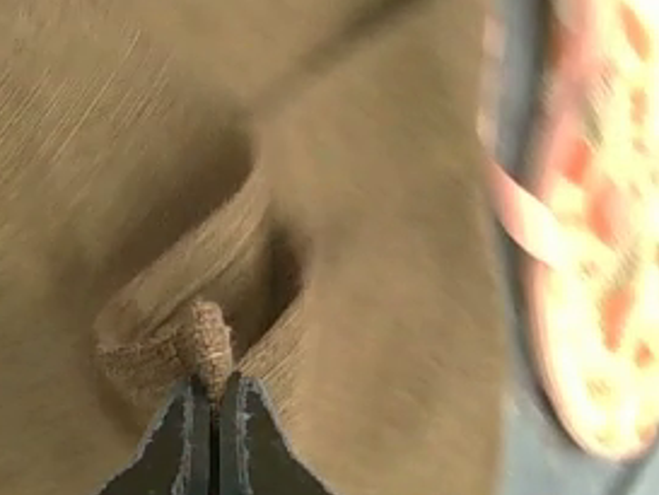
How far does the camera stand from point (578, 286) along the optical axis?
43.5cm

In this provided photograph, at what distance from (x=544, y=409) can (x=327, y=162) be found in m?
0.203

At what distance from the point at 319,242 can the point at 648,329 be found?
225 mm

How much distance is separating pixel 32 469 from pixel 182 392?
3.55 inches

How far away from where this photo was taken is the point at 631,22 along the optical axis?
1.539ft

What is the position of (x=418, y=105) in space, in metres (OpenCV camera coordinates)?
(0.031, -0.050, 0.344)

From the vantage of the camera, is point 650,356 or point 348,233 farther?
point 650,356

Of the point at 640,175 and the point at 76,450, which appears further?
the point at 640,175

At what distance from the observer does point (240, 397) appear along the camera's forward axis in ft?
0.434

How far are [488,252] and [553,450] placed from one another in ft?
0.481

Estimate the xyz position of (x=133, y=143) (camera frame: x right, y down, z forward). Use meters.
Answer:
(-0.051, -0.027, 0.245)

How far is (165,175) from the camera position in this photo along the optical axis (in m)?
0.253

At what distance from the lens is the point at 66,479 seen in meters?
0.212

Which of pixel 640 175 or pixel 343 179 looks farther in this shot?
pixel 640 175

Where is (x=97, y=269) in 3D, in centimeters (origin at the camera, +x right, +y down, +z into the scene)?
(-5.7, 0.5, 23.0)

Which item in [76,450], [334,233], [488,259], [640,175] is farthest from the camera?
[640,175]

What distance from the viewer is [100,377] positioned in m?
0.223

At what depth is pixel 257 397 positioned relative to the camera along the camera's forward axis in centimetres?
13.3

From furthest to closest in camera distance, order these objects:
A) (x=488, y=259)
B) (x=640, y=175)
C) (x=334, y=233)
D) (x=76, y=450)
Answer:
(x=640, y=175)
(x=488, y=259)
(x=334, y=233)
(x=76, y=450)

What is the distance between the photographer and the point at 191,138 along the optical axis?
10.37 inches

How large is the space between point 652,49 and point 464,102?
17.0 centimetres

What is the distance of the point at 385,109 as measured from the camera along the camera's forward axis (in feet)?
1.095

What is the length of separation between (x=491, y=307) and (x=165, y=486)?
26.8cm
